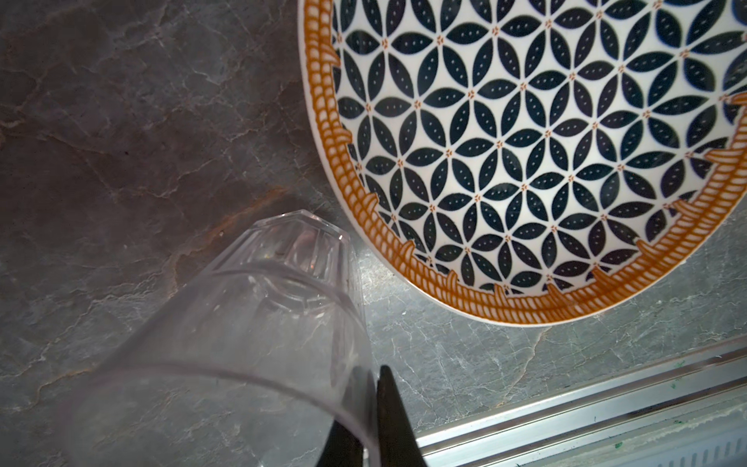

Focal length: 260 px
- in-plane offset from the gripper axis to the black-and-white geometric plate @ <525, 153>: 0.08 metres right, 0.06 metres up
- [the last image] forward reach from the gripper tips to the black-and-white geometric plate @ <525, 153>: 0.07 metres
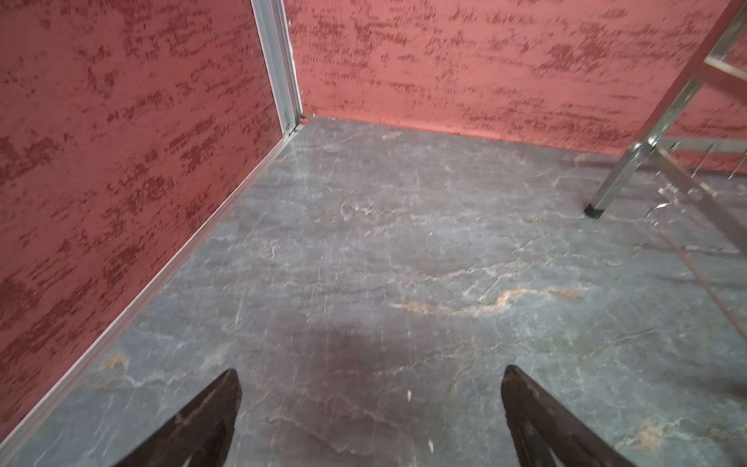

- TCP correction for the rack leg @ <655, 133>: 0.26 metres right, 0.06 metres up
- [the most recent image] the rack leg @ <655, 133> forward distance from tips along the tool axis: 0.19 metres
